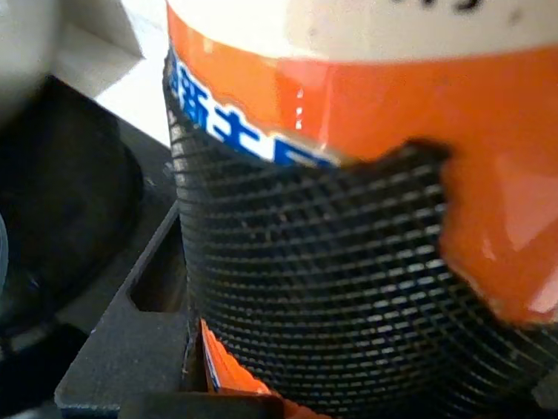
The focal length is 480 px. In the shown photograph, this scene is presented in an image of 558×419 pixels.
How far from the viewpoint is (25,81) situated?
11.06 inches

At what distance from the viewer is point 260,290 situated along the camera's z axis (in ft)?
0.212

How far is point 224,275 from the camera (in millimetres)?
68

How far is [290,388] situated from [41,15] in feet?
0.930

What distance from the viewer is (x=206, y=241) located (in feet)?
0.223

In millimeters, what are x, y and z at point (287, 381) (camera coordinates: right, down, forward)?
(1, 25, 71)

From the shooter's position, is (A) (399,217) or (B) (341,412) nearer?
(A) (399,217)

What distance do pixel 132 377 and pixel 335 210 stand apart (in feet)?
0.152

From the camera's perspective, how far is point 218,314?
0.244 ft

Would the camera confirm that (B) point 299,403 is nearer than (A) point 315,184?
No

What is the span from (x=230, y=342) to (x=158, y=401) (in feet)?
0.043

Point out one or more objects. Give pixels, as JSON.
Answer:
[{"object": "orange-and-white detergent bottle", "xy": [473, 143]}]

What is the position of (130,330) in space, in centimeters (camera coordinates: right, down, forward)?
(-2.6, 2.1, 8.5)

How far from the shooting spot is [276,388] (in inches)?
2.91

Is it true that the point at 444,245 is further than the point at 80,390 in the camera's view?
No

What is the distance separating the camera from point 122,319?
3.40 inches

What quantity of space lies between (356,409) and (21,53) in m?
0.279

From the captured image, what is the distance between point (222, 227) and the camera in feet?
0.209
